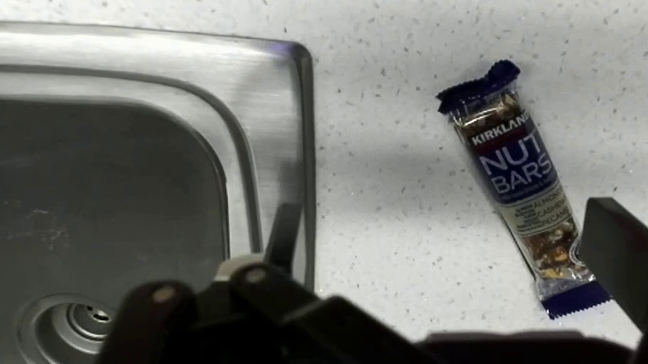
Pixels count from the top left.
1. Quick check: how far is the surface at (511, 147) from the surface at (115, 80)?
The distance of the surface at (511, 147) from the surface at (115, 80) is about 7.9 in.
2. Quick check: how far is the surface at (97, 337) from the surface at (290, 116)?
The distance of the surface at (97, 337) from the surface at (290, 116) is about 16.3 in.
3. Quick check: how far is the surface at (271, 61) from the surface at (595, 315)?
The distance of the surface at (271, 61) from the surface at (595, 315) is about 9.8 in.
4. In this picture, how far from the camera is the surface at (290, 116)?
In this image, the depth of the surface at (290, 116) is roughly 10.5 in.
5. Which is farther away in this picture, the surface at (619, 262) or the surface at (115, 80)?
Of the pair the surface at (619, 262) and the surface at (115, 80), the one farther out is the surface at (115, 80).
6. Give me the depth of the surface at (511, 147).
The surface at (511, 147) has a depth from the camera of 9.9 in.
